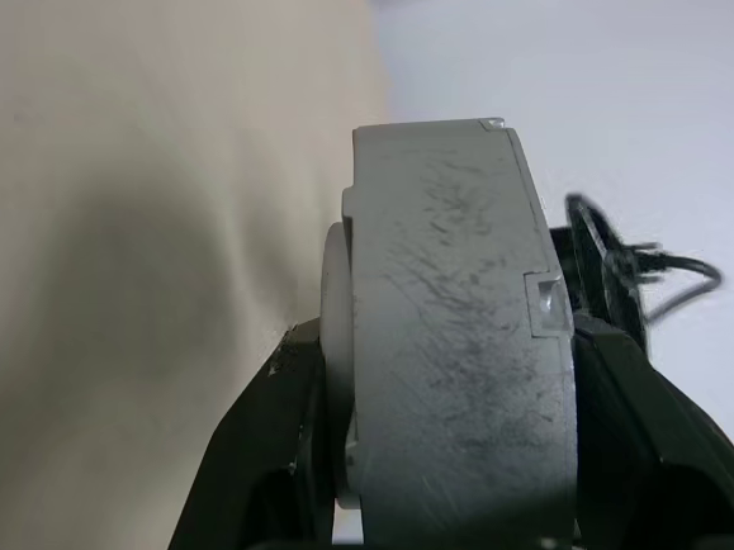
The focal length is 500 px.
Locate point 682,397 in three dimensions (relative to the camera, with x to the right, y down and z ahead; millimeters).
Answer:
(42, 16, 64)

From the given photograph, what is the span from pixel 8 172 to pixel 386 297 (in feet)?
0.299

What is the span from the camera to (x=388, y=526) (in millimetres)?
65

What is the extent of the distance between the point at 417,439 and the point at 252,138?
198 millimetres

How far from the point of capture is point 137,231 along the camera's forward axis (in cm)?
14.3

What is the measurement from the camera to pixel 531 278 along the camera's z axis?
6.9 centimetres

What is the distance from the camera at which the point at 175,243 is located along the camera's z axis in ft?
0.522

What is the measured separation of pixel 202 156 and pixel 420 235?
0.137m

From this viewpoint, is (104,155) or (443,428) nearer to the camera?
(443,428)

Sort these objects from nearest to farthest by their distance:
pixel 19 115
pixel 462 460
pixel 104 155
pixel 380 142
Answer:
pixel 462 460
pixel 380 142
pixel 19 115
pixel 104 155

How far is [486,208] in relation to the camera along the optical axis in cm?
7.6

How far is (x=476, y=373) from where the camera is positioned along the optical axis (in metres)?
0.065

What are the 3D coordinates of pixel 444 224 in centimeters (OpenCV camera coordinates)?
(1.1, -0.7, 7.4)

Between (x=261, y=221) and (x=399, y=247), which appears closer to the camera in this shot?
(x=399, y=247)

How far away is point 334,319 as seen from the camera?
7.7cm

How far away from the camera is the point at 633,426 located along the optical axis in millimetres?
60

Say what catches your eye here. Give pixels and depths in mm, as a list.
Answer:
- housing (460, 347): 66 mm

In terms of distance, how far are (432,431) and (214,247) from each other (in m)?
0.138
